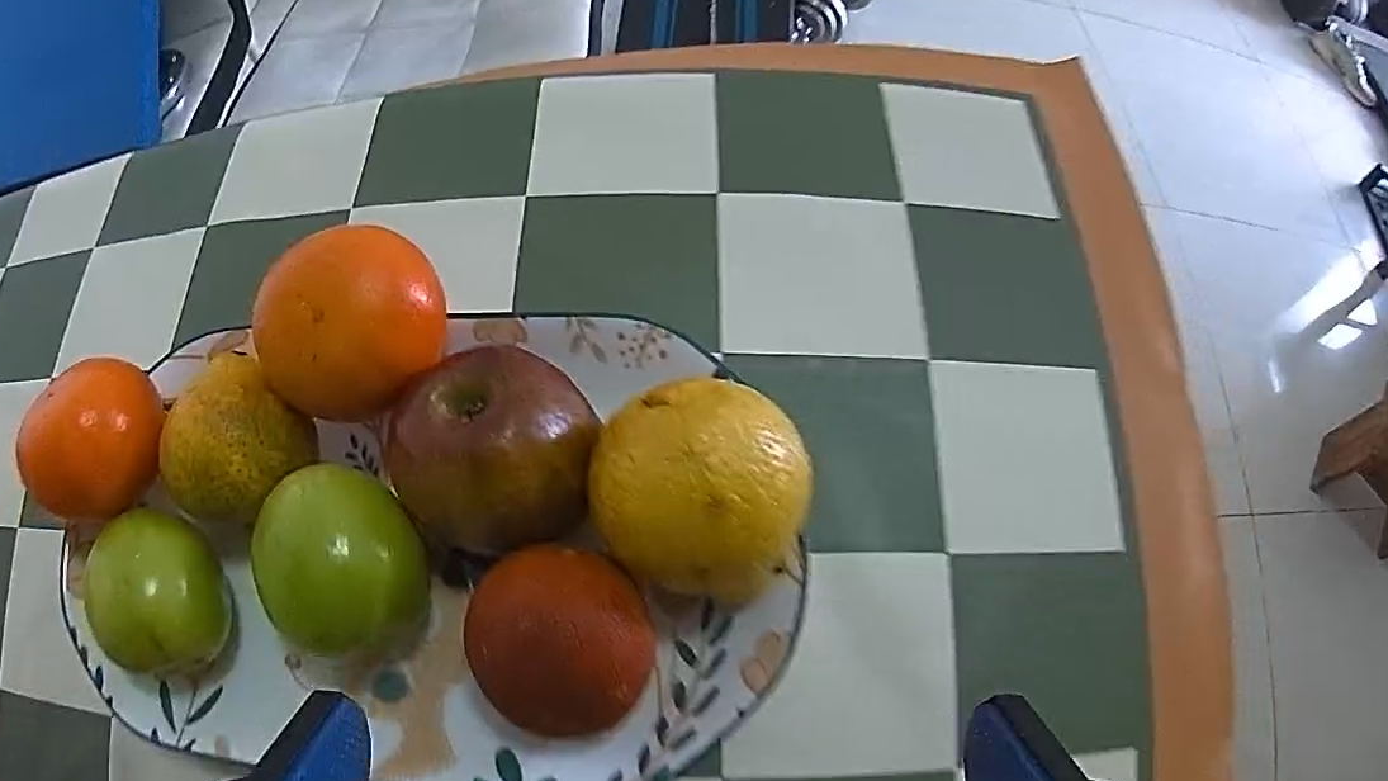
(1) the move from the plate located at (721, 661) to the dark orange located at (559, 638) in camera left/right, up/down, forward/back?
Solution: left by 4.4 cm, up by 1.5 cm, back by 3.8 cm
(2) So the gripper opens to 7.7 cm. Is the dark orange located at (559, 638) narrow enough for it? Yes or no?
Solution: yes
